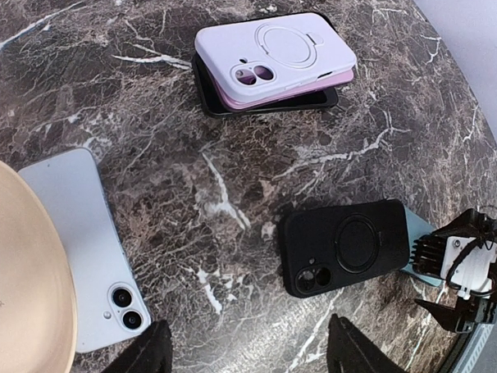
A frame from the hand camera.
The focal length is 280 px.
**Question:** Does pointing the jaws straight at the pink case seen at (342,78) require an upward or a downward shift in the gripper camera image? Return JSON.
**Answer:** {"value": "up"}

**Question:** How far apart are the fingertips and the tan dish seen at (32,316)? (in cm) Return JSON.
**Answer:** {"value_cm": 17.1}

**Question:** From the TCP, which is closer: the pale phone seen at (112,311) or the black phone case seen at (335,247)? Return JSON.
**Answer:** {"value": "pale phone"}

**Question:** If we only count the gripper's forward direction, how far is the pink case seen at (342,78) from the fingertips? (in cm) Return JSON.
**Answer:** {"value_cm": 20.5}

